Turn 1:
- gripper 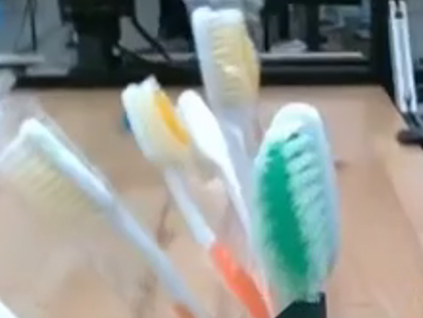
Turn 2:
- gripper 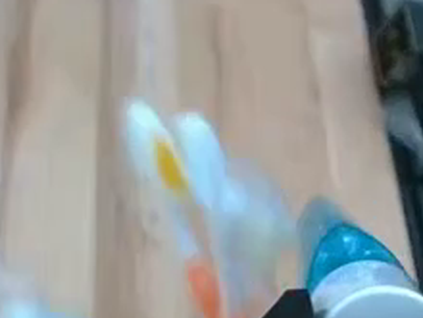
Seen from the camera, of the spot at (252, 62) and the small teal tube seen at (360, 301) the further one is the spot at (252, 62).
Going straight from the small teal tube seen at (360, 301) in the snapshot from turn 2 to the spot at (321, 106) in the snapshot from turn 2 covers 324 mm.
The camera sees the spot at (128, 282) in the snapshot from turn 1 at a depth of 405 mm.
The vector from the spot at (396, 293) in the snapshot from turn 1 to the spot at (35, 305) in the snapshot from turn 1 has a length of 218 mm.
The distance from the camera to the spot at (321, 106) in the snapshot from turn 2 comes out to 406 mm.
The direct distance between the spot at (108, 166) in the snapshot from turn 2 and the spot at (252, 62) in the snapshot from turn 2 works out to 120 mm.
